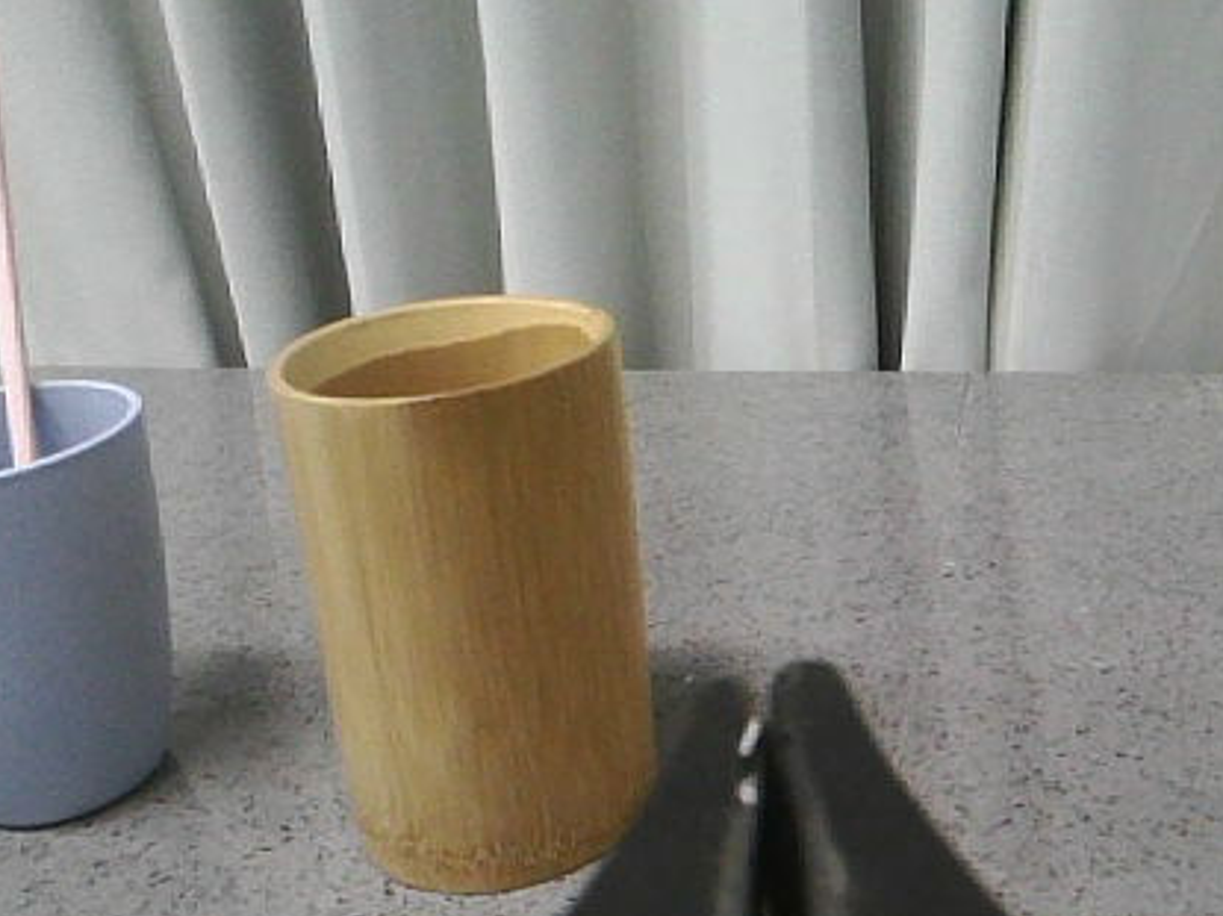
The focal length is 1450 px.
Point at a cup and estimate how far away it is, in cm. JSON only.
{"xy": [455, 431], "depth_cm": 31.1}
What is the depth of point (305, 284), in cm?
77.4
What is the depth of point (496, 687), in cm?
33.2
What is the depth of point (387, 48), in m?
0.718
